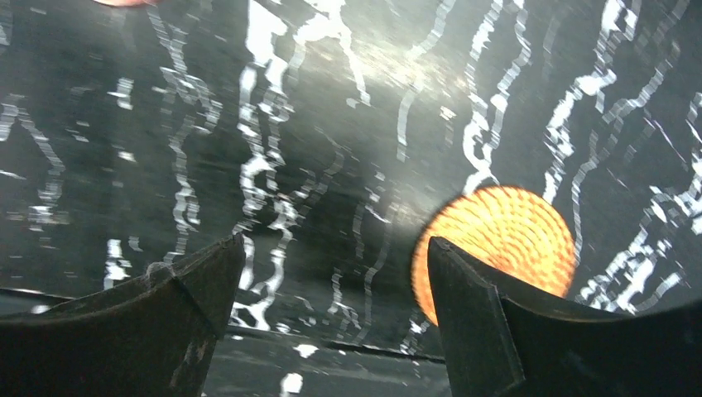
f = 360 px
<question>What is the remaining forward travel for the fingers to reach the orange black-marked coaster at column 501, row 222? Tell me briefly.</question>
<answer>Looks like 5.2 cm.</answer>
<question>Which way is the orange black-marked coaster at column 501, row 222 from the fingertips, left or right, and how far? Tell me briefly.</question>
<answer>10.3 cm right to line up with the orange black-marked coaster at column 501, row 222.</answer>
